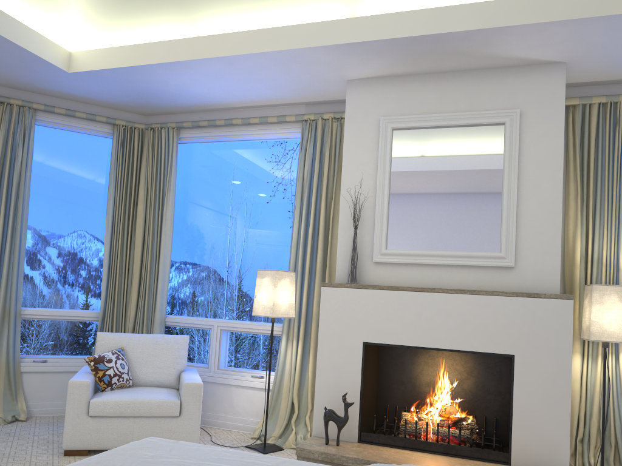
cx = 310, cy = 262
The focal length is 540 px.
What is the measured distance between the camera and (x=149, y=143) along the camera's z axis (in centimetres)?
447

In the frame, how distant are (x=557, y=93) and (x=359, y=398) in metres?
2.16

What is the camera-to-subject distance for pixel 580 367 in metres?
3.26

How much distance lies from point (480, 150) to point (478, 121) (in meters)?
0.18

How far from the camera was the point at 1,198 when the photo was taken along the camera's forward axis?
4055 mm

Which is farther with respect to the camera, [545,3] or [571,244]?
[571,244]

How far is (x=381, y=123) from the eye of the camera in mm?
3462

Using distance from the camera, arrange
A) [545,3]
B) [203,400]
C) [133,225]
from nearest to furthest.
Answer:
1. [545,3]
2. [203,400]
3. [133,225]

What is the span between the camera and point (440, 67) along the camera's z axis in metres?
3.33

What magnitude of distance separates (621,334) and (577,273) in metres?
0.48

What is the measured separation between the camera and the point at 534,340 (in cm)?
299

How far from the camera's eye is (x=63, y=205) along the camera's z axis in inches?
171

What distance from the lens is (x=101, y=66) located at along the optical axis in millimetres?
3675

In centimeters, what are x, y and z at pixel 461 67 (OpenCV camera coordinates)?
(92, -120, 330)

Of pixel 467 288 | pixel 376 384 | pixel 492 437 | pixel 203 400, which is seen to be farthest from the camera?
pixel 203 400

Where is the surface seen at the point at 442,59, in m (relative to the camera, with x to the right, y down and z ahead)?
(0.79, -1.21, 3.22)

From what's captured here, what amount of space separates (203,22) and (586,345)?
10.3ft

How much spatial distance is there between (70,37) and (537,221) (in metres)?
3.39

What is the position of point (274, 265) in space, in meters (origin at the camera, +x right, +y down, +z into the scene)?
(-0.28, 0.03, 4.17)

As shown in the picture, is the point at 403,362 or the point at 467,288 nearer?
the point at 467,288

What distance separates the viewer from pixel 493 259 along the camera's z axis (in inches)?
125

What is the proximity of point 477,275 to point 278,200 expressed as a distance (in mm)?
1690

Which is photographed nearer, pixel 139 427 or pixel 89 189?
pixel 139 427
